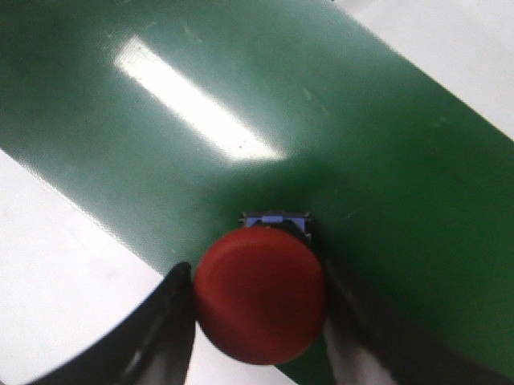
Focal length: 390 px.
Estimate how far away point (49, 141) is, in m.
0.190
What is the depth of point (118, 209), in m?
0.189
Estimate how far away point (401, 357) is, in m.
0.067
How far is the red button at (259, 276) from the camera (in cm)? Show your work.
Physical span ~ 3.3 cm
Edge pixels: (259, 227), (259, 363)
Span in pixels = 363 - 227 = 136 px
Depth = focal length * physical span / span in pixels = 390 * 3.3 / 136 = 9.5 cm
